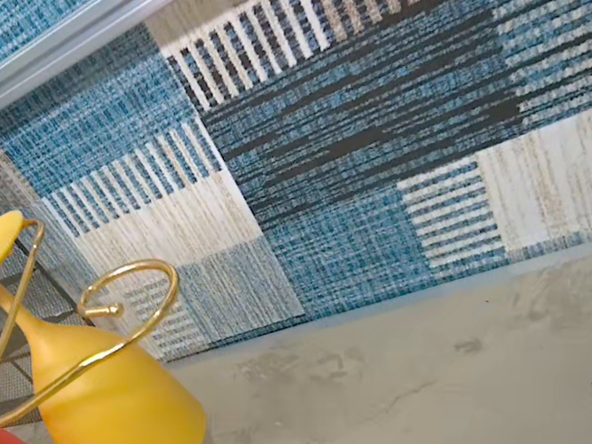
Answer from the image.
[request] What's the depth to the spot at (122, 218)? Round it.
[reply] approx. 0.66 meters
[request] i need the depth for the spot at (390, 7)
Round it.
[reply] approx. 0.54 meters
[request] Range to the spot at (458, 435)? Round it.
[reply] approx. 0.51 meters
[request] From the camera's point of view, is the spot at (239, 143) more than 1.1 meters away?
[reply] nope
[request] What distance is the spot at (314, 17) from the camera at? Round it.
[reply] approx. 0.54 meters
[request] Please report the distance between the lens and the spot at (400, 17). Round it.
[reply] approx. 0.55 meters
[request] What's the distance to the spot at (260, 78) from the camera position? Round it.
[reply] approx. 0.57 meters
